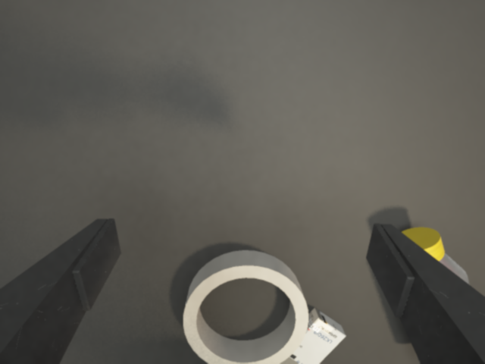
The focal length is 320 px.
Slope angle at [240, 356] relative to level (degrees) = 90
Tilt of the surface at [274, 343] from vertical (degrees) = 0
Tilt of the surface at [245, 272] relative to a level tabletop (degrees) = 0
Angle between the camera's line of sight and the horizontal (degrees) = 75
